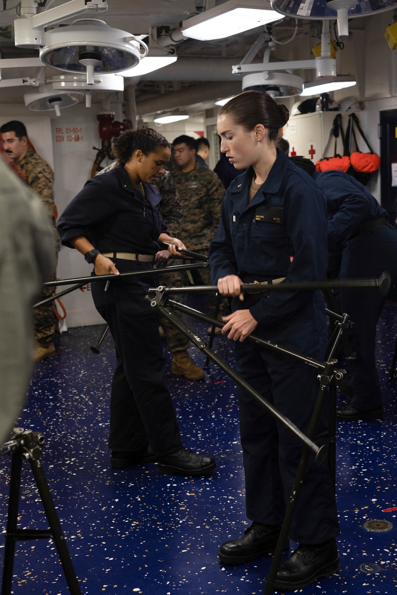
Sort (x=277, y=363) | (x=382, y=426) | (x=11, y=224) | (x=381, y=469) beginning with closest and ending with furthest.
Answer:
(x=11, y=224), (x=277, y=363), (x=381, y=469), (x=382, y=426)

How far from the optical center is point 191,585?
2.20 m

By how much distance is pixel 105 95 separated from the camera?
643 centimetres

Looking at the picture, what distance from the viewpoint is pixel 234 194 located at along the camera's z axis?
2297 millimetres

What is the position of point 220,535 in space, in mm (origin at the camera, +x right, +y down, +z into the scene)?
(89, 984, 2528)

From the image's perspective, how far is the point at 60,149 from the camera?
652cm

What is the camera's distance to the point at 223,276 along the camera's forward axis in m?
2.26

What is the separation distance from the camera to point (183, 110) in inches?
440

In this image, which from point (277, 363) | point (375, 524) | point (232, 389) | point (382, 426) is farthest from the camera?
point (232, 389)

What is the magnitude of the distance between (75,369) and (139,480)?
2.21 m

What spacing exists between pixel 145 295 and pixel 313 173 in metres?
1.28

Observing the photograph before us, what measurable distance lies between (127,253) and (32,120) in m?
3.75

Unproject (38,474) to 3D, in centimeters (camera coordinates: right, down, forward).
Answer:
(-38, 42, 144)

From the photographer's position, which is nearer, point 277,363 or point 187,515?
point 277,363

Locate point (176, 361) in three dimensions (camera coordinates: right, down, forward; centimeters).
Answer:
(-18, 51, 489)

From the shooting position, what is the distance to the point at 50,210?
557cm

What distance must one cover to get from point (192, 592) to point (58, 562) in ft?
1.90

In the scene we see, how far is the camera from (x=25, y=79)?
5.11 metres

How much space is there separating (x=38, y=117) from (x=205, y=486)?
4.57 m

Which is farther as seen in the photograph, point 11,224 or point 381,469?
point 381,469

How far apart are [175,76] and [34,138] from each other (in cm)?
223

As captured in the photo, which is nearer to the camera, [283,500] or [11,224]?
[11,224]

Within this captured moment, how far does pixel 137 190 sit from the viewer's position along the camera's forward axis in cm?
310
